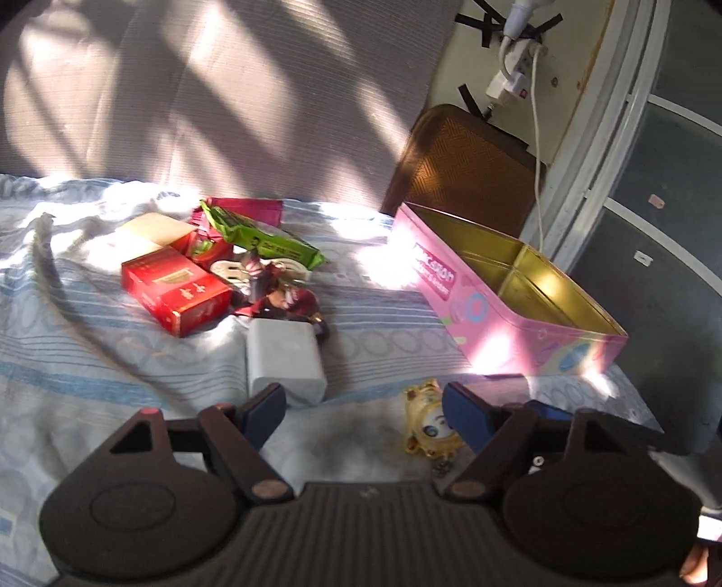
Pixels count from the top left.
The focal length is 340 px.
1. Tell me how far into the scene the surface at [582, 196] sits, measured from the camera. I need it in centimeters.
Approx. 61.7 cm
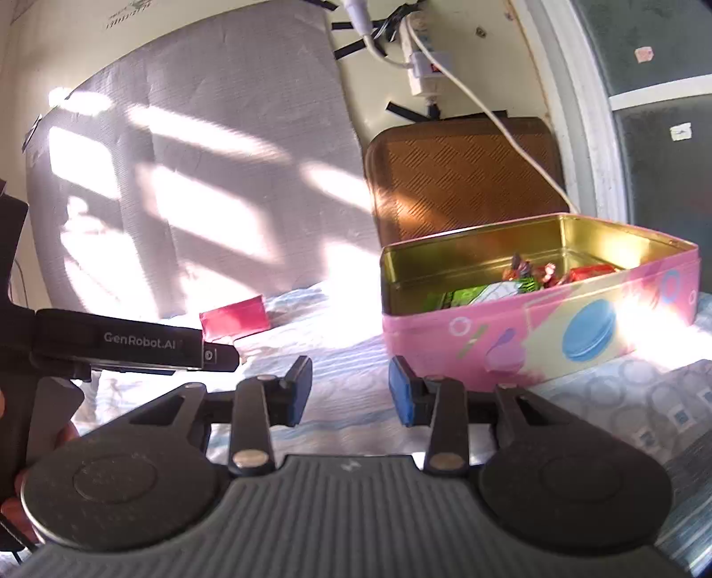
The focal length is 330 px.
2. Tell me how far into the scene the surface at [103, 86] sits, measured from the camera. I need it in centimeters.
Approx. 44.9 cm
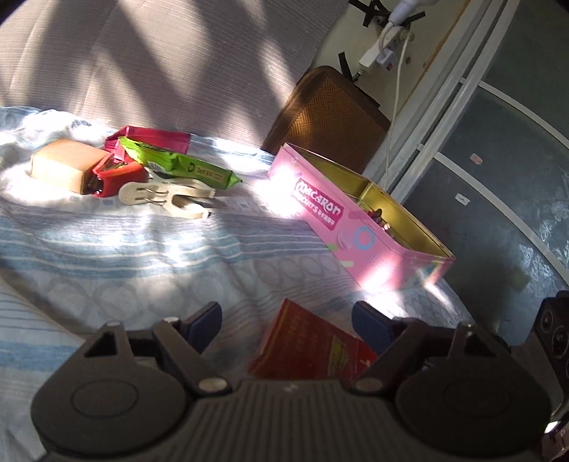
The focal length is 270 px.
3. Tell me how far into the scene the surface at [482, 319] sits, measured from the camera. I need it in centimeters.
Approx. 54.1 cm
